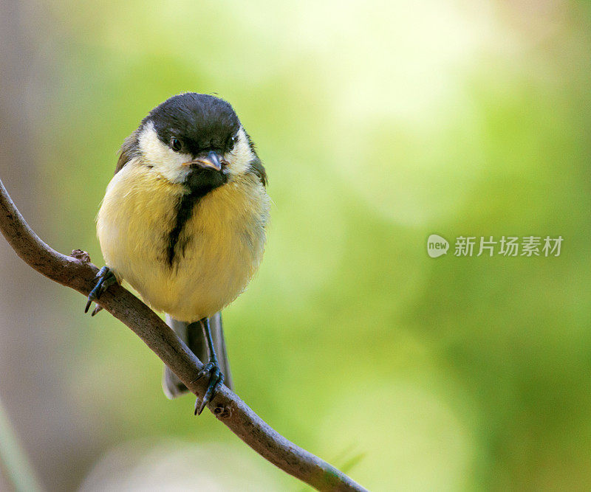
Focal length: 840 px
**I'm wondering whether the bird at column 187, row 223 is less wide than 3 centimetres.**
no

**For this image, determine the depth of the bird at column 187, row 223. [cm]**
27.9 centimetres

